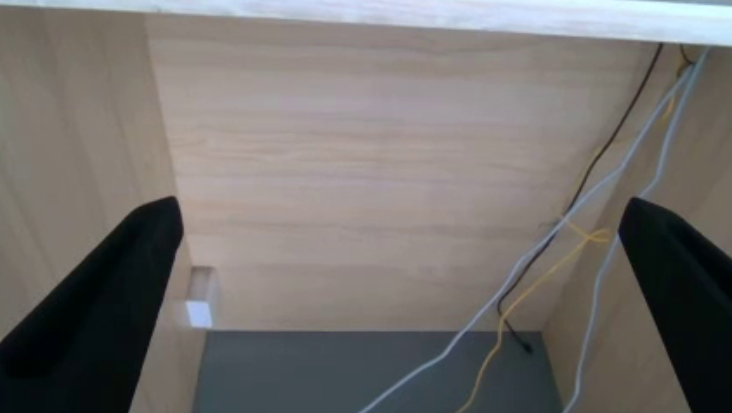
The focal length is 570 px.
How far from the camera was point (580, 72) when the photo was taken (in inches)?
34.04

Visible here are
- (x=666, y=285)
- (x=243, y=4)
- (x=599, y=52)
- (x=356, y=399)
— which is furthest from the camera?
(x=356, y=399)

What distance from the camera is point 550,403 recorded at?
3.871 feet

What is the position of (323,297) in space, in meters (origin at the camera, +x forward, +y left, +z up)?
(1.181, 0.085, -0.189)

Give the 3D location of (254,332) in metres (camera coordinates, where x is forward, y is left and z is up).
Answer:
(1.247, 0.241, -0.275)

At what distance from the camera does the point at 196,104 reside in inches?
33.71

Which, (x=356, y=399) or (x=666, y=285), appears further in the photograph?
(x=356, y=399)

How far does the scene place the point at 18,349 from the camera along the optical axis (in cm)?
8.4

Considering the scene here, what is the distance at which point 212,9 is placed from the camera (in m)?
0.23

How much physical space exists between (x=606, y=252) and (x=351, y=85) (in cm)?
55.6

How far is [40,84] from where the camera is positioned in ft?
1.58

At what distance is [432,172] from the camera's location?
3.215 ft

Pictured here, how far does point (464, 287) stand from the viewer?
3.885ft

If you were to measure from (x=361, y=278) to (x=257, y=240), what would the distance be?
226 millimetres

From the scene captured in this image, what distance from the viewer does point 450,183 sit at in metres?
1.00

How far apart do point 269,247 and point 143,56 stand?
1.385 feet

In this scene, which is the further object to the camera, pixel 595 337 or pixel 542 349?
pixel 542 349

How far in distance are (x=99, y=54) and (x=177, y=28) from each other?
7.23 inches

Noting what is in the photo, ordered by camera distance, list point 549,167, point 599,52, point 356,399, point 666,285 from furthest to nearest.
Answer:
point 356,399 → point 549,167 → point 599,52 → point 666,285

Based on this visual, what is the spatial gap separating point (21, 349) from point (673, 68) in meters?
0.92

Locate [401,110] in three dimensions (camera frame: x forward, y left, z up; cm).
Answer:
(89.2, -5.6, 14.5)

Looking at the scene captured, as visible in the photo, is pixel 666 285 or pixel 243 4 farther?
pixel 243 4

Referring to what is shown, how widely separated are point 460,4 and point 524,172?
797 millimetres
